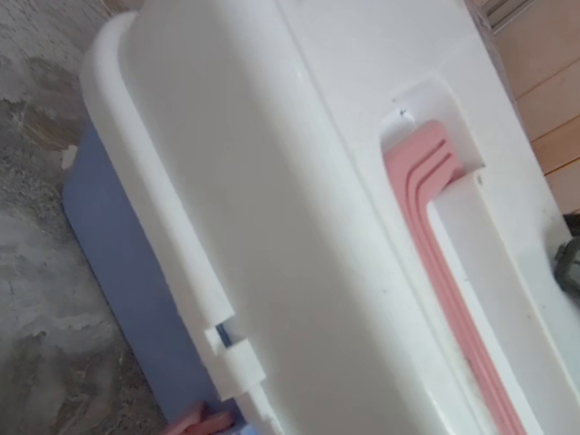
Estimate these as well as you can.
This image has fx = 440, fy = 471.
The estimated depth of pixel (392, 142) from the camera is 122 millimeters.
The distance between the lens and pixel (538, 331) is 136 millimeters.
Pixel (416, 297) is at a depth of 96 millimeters.
